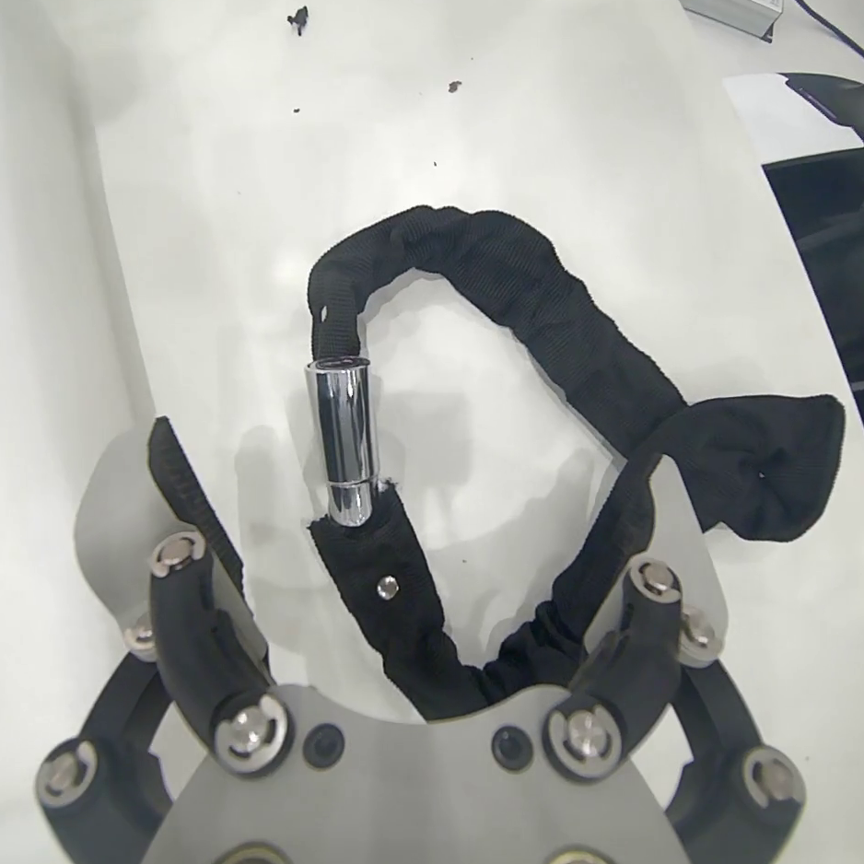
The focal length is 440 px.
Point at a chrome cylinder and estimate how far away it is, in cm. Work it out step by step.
Position in the image: (339, 386)
Endpoints: (320, 444), (374, 440)
Apparent span = sqrt((374 - 320)^2 + (444 - 440)^2) = 54 px
Real span ≈ 1.5 cm
Depth = focal length * real span / apparent span = 440 * 1.5 / 54 = 12.2 cm
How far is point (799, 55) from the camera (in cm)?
87.2
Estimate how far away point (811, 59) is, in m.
0.871
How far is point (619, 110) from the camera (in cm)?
18.9
